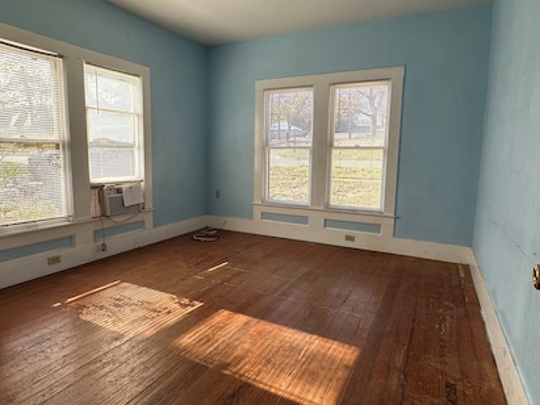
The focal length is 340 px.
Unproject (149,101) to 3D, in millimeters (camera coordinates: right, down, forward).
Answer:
(-1559, -1289, 4220)

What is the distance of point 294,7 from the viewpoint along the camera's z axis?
3.73 m

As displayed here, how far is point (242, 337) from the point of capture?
7.48 ft

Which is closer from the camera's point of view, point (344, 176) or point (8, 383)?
point (8, 383)

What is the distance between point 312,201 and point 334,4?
2.38 meters

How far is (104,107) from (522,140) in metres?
3.82

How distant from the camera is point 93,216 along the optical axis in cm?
365

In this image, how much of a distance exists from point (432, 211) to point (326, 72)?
2.19 m

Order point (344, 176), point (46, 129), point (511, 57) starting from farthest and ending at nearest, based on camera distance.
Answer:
point (344, 176), point (46, 129), point (511, 57)

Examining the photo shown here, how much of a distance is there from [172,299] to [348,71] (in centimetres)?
340

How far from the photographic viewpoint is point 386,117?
4183 mm

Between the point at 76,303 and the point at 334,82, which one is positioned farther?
the point at 334,82

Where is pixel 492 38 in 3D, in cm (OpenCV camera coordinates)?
(231, -171, 356)

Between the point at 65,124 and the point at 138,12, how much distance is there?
1.64 m

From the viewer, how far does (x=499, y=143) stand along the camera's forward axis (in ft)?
8.73

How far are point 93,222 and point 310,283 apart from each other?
2446 millimetres

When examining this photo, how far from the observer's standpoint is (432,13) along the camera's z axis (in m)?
3.84

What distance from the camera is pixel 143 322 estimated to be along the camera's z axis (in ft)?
7.96

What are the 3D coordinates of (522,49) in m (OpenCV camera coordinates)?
(1.56, -0.95, 2.13)

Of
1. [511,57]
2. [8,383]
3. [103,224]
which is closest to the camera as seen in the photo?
[8,383]

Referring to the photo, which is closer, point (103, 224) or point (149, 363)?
point (149, 363)

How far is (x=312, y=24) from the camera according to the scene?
167 inches

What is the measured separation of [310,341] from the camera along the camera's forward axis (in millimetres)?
2261
